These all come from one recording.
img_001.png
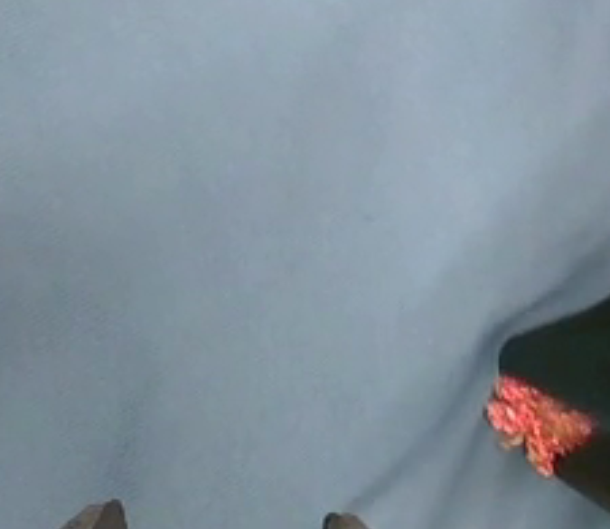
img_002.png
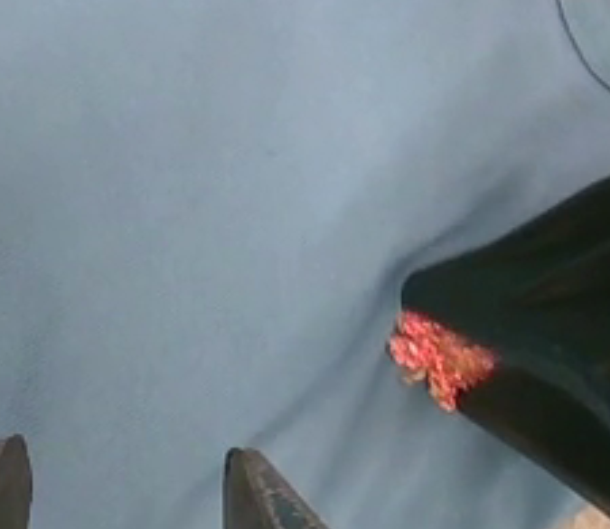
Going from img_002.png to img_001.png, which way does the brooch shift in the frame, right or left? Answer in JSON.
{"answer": "right"}
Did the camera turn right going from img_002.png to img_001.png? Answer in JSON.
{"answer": "no"}
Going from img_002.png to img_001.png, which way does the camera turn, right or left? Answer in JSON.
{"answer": "left"}
